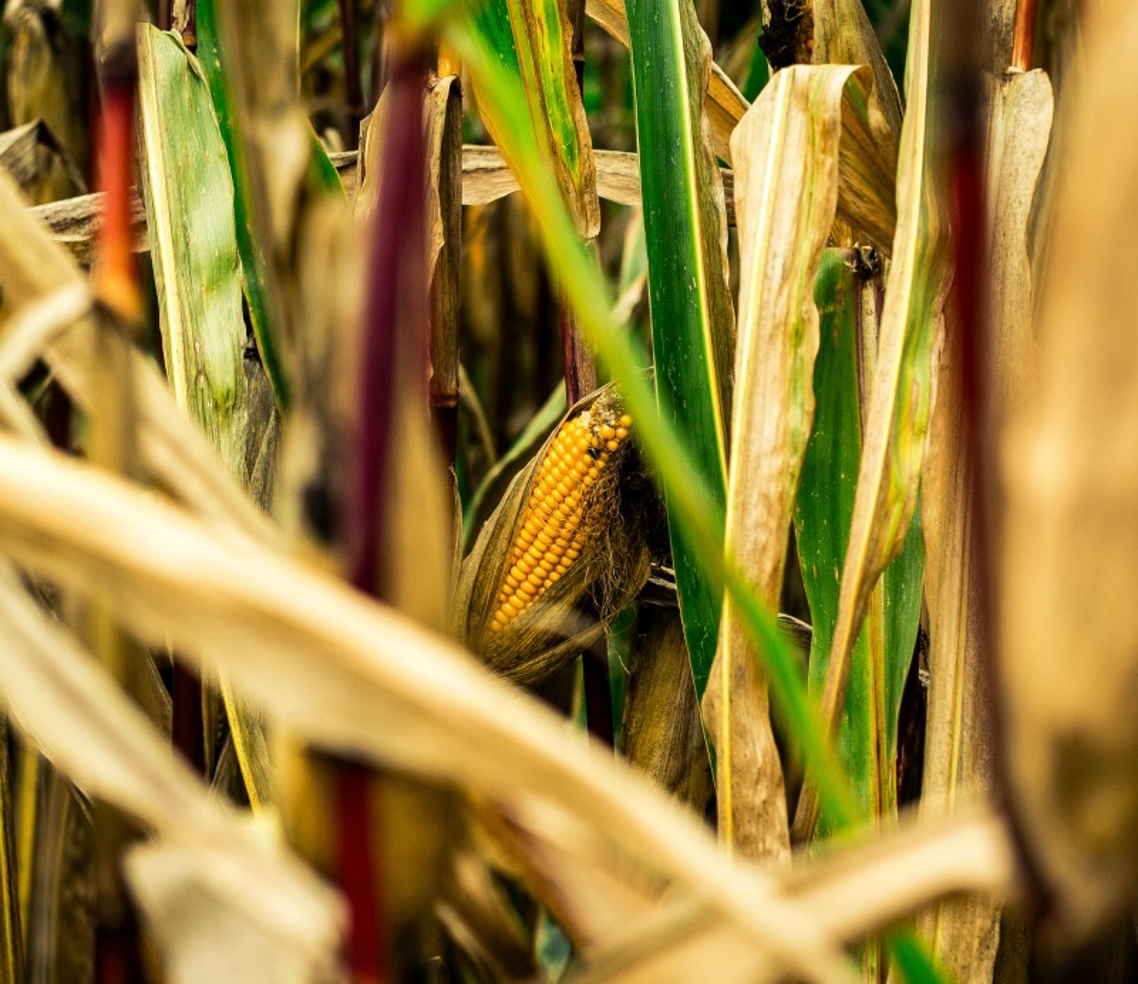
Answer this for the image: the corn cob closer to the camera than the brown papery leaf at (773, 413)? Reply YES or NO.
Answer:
NO
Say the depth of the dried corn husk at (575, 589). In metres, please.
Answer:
1.080
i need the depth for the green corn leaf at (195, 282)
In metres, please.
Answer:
0.942
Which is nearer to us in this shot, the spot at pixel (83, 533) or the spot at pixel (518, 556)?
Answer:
spot at pixel (83, 533)
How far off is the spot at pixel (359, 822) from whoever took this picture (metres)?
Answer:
0.568
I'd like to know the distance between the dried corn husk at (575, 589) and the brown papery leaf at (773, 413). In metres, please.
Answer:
0.330
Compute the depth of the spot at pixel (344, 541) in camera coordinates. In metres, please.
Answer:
0.572
